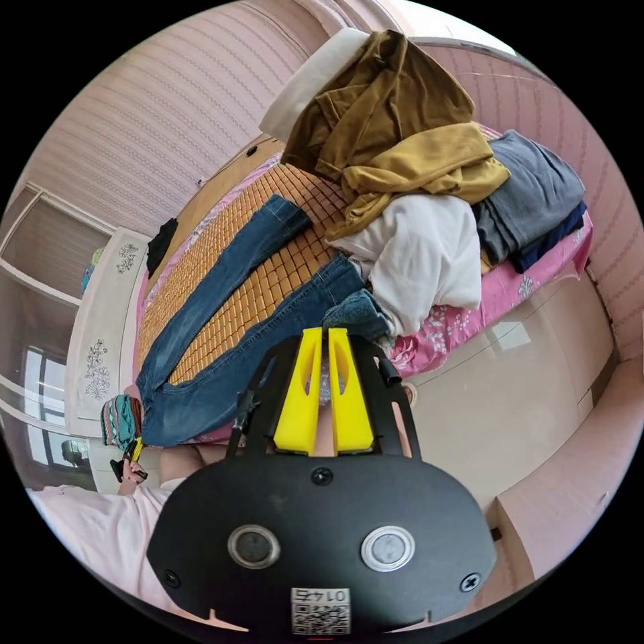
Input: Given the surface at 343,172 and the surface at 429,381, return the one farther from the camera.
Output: the surface at 429,381
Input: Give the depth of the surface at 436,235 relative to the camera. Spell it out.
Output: one hundred ninety-two millimetres
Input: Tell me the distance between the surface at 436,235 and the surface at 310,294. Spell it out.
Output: two hundred twenty millimetres
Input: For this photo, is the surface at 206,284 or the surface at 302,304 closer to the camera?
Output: the surface at 302,304
